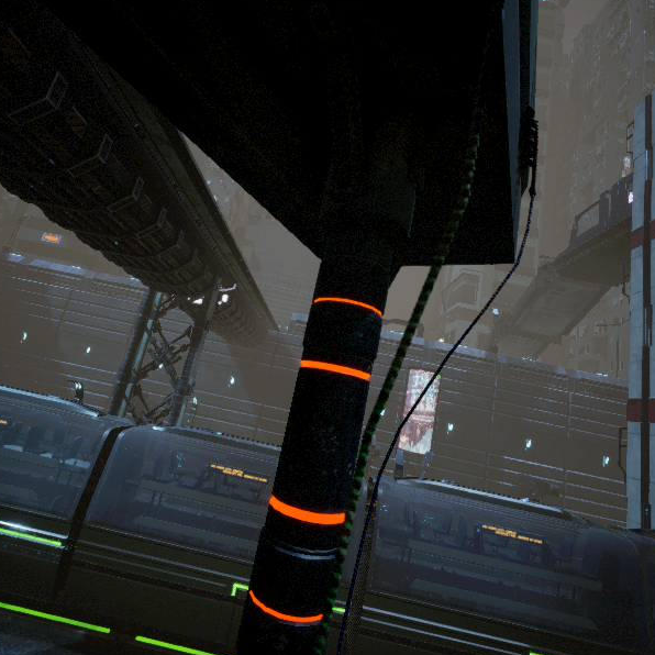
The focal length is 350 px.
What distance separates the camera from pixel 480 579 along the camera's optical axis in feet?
40.7

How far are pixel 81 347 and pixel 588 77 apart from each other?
91.4 metres

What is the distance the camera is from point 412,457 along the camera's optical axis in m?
27.4

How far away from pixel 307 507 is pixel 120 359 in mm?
32225

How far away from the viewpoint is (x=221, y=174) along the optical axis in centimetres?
4619

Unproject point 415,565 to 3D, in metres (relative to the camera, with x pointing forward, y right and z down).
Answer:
(12.43, 3.08, 8.32)

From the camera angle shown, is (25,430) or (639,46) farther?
(639,46)

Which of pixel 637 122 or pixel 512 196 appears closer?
pixel 512 196

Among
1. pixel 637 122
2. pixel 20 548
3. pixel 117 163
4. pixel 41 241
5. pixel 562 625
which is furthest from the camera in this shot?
pixel 41 241

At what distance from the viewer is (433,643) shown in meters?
9.73

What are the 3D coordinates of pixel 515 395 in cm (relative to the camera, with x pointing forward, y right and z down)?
(2868, 1509, 541)

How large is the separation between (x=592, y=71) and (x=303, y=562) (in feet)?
308

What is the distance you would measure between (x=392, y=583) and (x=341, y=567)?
14.7m

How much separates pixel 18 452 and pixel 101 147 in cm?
970

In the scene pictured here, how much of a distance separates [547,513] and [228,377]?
22797mm

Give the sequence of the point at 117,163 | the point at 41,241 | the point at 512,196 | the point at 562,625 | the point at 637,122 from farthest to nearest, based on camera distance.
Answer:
1. the point at 41,241
2. the point at 637,122
3. the point at 562,625
4. the point at 117,163
5. the point at 512,196

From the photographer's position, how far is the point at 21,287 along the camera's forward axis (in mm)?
29179

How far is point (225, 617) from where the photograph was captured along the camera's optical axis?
978cm

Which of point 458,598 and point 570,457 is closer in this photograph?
point 458,598

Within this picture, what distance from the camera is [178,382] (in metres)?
14.9

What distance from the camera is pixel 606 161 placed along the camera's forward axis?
52766mm

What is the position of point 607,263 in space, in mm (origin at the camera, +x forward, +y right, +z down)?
(24675, 19178, -4436)

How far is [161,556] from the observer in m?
9.93
